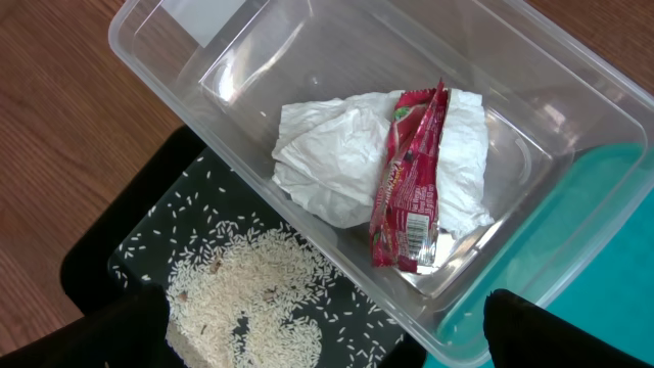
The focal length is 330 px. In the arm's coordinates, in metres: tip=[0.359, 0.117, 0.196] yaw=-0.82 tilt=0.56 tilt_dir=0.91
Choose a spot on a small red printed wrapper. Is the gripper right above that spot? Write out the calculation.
Small red printed wrapper: at (405, 211)
Going straight down, the gripper lands at: (343, 259)
Error right in the image ≈ 0.042 m
Error up in the image ≈ 0.029 m
Image right, in the arm's axes = (cos(yaw), sin(yaw)) = (cos(-0.82), sin(-0.82)) = (0.682, -0.731)
Image up, in the arm's axes = (-sin(yaw), cos(yaw)) = (0.731, 0.682)
Move = error right · image right + error up · image up = 0.042 · (0.682, -0.731) + 0.029 · (0.731, 0.682) = (0.050, -0.011) m
Target = tip + move = (0.359, 0.117) + (0.050, -0.011) = (0.409, 0.106) m
Length of the move = √(0.050² + (-0.011)²) = 0.051 m
Lined up (within 0.02 m)? 0.051 ≥ 0.02, so no
